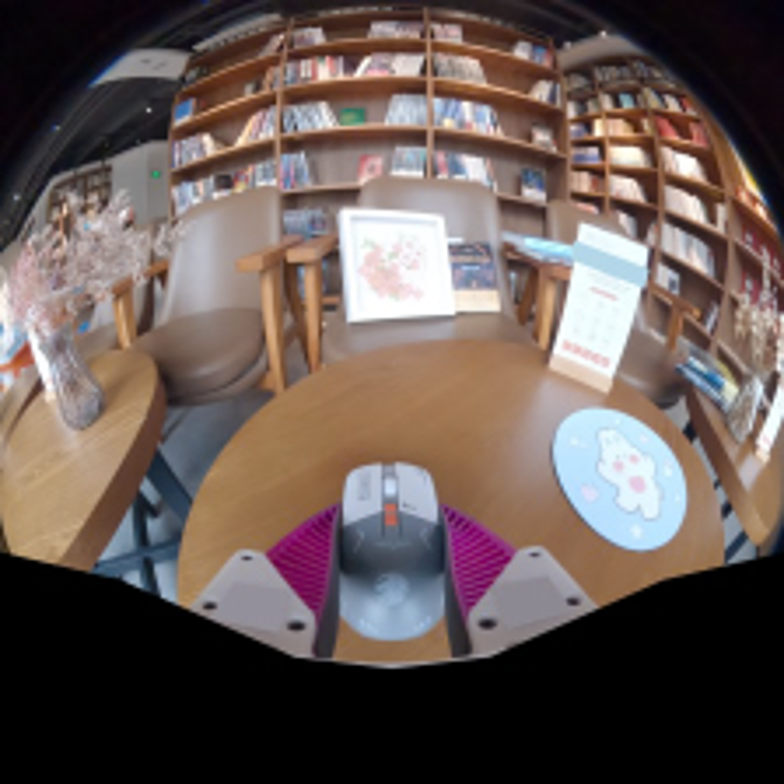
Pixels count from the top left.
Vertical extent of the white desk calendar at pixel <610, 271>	0.20 m
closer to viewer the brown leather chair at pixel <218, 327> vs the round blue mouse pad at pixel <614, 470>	the round blue mouse pad
